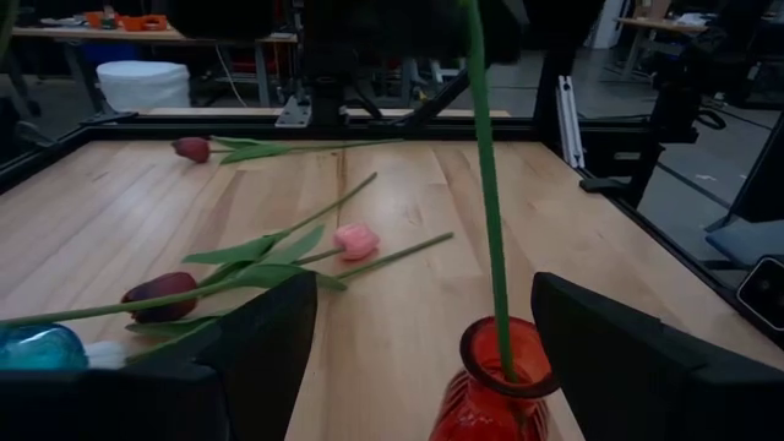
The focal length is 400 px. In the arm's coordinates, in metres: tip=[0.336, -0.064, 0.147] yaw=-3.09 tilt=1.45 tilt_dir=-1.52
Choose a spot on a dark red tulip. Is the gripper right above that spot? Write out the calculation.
Dark red tulip: pixel (175, 283)
Going straight down, the gripper lands: below the picture
Error right in the picture ≈ -0.171 m
Error up in the picture ≈ 0.156 m
Picture right, in the arm's axes = (cos(yaw), sin(yaw)) = (cos(-3.09), sin(-3.09)) = (-0.999, -0.052)
Picture up, in the arm's axes = (-sin(yaw), cos(yaw)) = (0.052, -0.999)
Move = error right × picture right + error up × picture up = -0.171 × (-0.999, -0.052) + 0.156 × (0.052, -0.999) = (0.179, -0.147) m
Target = tip + move = (0.336, -0.064) + (0.179, -0.147) = (0.515, -0.211) m
Length of the move = √(0.179² + (-0.147)²) = 0.232 m
Lined up (within 0.02 m)? 0.232 ≥ 0.02, so no
